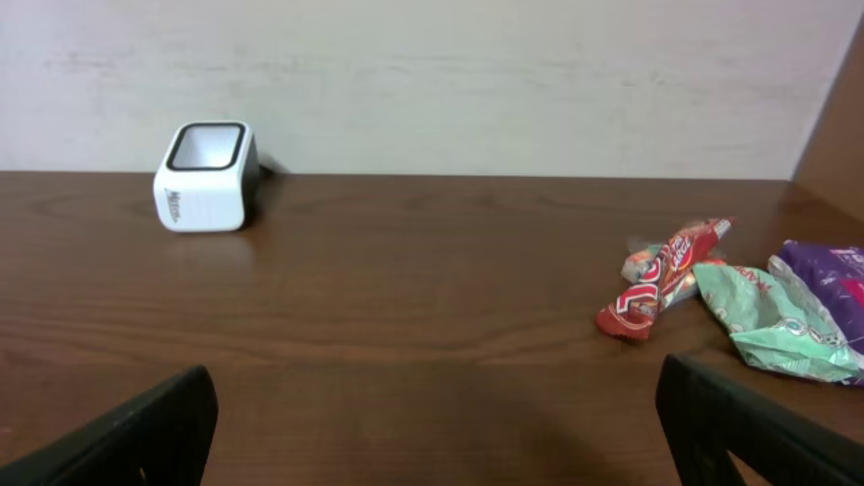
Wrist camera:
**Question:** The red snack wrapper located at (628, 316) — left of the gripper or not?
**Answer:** No.

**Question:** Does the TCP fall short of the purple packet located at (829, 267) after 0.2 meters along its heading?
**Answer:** Yes.

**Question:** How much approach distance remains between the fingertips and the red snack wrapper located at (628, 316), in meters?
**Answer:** 0.210 meters.

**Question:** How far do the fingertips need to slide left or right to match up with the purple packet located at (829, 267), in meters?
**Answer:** 0.323 meters to the right.

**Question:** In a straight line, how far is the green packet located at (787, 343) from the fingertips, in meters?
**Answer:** 0.322 meters.

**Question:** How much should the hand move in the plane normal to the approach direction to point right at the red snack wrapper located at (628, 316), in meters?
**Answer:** 0.152 meters to the right; 0.120 meters down.

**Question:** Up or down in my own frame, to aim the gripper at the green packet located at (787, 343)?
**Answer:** Down.

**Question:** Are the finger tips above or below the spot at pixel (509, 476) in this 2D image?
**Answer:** Above.

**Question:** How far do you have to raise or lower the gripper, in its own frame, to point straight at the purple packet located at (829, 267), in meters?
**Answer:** 0.094 meters down.

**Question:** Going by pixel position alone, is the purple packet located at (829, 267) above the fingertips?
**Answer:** Yes.

